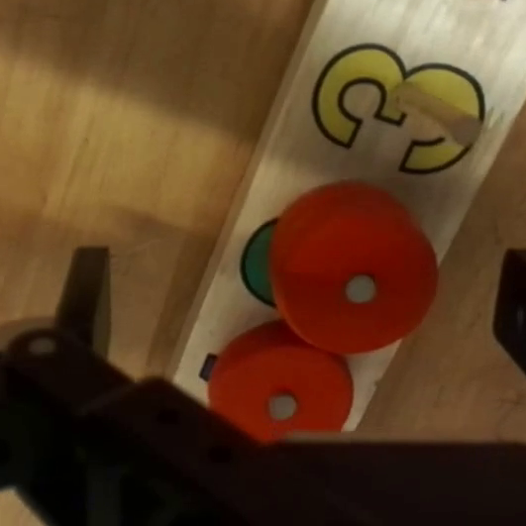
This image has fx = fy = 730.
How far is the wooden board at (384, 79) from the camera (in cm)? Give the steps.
Physical span ≈ 5.5 cm
Edges: (302, 37), (503, 140)
Span in pixels = √((503 − 302)² + (140 − 37)²) = 226 px
Distance from the camera = focal length × physical span ÷ span in pixels = 730 × 5.5 ÷ 226 = 17.8 cm
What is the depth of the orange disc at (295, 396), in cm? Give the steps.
Physical span ≈ 3.7 cm
Edges: (222, 351), (343, 425)
Span in pixels = √((343 − 222)² + (425 − 351)²) = 142 px
Distance from the camera = focal length × physical span ÷ span in pixels = 730 × 3.7 ÷ 142 = 19.0 cm
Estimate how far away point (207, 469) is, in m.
0.082
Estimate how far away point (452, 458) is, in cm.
9.3
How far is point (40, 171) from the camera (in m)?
0.184
